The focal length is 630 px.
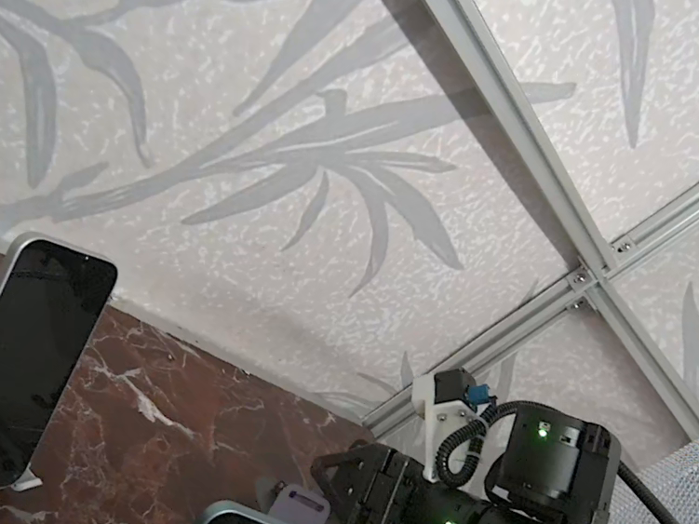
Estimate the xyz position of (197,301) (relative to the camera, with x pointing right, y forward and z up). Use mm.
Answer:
(-169, 680, -43)

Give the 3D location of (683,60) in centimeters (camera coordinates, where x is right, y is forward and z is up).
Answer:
(33.8, 69.3, 18.5)

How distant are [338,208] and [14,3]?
0.335 m

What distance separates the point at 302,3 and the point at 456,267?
38.0 centimetres

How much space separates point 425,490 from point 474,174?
13.82 inches

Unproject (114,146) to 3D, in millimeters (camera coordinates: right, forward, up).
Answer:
(-200, 533, 88)

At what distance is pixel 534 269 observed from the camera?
33.49 inches

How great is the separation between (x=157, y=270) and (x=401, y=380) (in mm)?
432

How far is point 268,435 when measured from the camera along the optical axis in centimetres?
67.0

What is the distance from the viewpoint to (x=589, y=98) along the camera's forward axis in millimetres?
684

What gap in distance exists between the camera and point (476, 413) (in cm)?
49.5

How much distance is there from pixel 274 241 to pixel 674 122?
46.4 centimetres

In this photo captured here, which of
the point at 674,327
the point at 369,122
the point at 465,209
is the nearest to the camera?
the point at 369,122

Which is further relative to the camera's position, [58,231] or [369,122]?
[369,122]

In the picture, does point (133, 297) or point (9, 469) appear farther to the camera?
point (133, 297)

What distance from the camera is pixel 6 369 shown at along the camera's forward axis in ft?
1.070

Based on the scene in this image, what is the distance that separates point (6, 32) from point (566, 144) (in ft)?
1.792

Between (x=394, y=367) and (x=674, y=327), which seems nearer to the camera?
(x=674, y=327)

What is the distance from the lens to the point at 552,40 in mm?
622

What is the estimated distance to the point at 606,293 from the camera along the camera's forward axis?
83.5 centimetres

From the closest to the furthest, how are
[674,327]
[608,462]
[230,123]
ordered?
[608,462] → [230,123] → [674,327]

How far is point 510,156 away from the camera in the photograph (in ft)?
2.305

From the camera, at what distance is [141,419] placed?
520 millimetres
